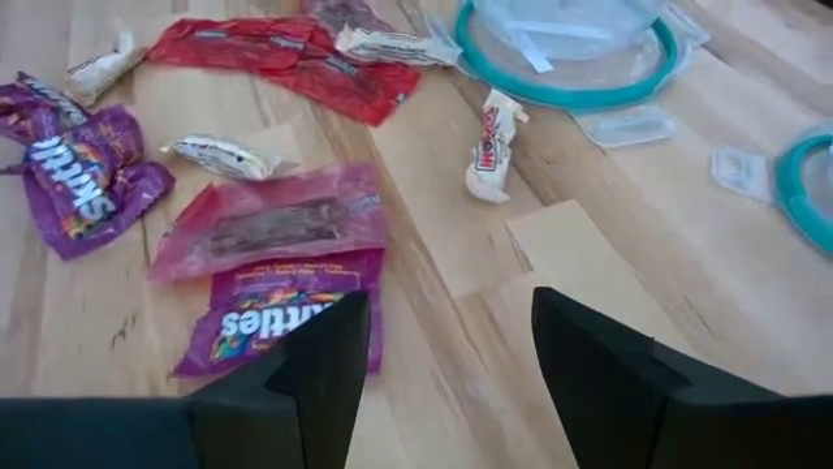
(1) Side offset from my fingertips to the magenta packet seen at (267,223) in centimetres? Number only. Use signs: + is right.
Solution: -8.3
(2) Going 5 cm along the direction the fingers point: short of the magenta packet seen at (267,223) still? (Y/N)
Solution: Y.
